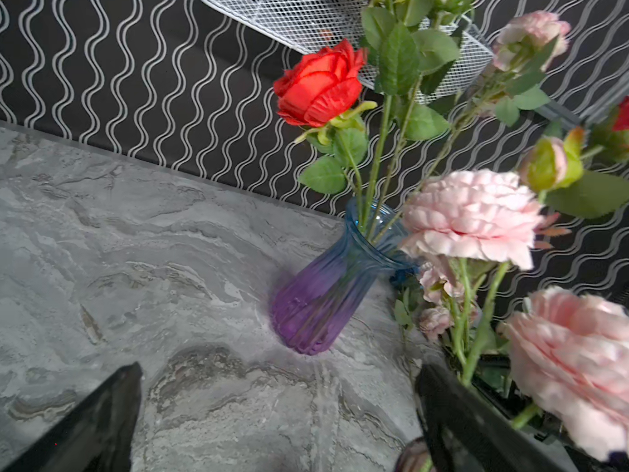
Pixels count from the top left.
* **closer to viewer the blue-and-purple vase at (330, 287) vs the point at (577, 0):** the blue-and-purple vase at (330, 287)
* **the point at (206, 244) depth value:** 50 centimetres
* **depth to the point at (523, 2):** 54 centimetres
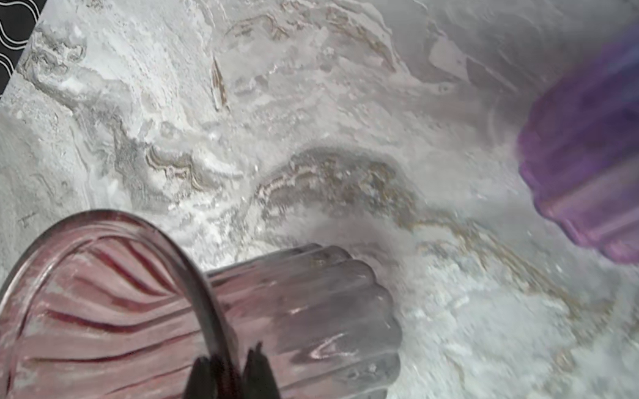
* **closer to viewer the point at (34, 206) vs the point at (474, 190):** the point at (474, 190)
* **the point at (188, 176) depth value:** 35 centimetres
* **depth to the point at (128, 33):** 40 centimetres
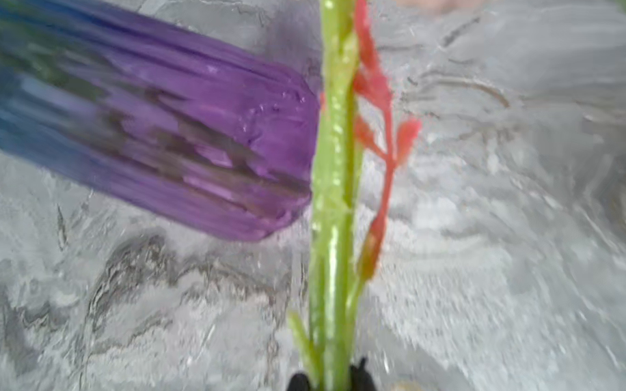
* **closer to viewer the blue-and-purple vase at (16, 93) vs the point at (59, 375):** the blue-and-purple vase at (16, 93)
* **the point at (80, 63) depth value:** 18 centimetres
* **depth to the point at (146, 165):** 22 centimetres
